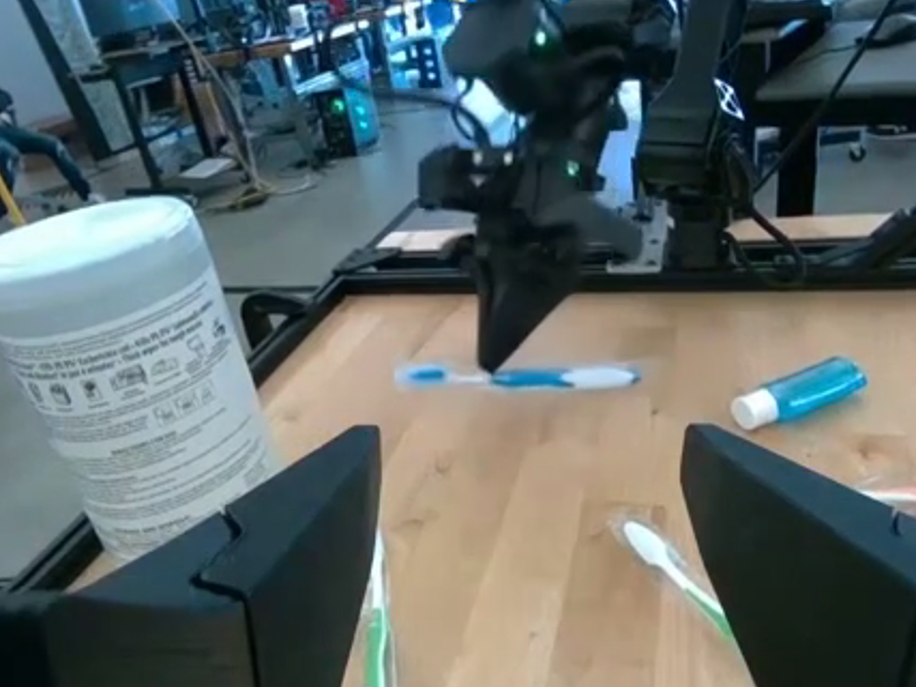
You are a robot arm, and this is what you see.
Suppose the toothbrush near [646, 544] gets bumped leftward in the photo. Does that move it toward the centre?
Yes

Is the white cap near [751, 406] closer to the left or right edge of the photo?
Right

